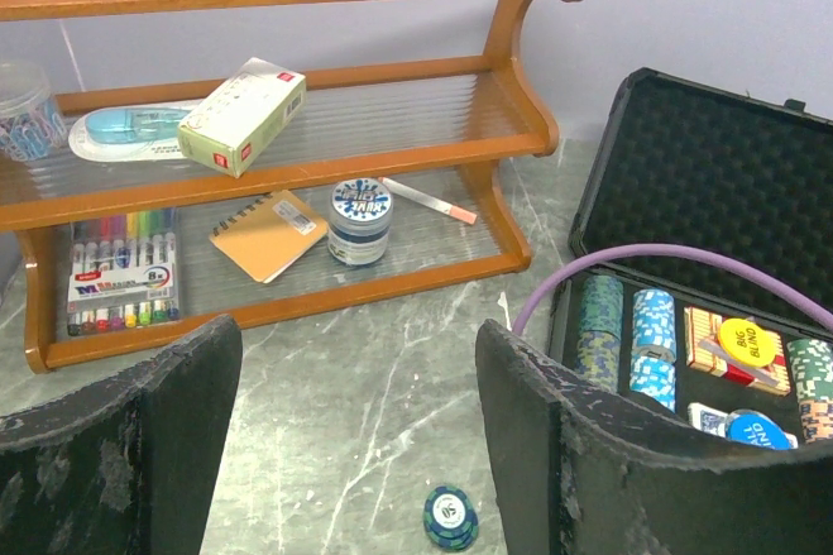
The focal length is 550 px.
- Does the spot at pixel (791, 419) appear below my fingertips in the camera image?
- Yes.
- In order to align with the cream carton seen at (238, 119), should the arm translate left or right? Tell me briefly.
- Left, judging by the image.
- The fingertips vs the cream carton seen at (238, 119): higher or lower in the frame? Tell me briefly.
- In the frame, the fingertips appear lower than the cream carton seen at (238, 119).
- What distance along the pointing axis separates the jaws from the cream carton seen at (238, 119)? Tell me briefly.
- 11.0 inches forward.
